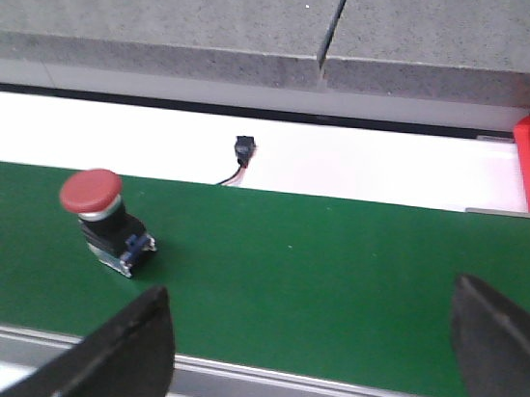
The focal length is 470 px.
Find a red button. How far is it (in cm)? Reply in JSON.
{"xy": [91, 190], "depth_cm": 29.7}
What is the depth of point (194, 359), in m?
0.301
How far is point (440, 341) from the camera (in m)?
0.298
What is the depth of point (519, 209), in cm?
45.9
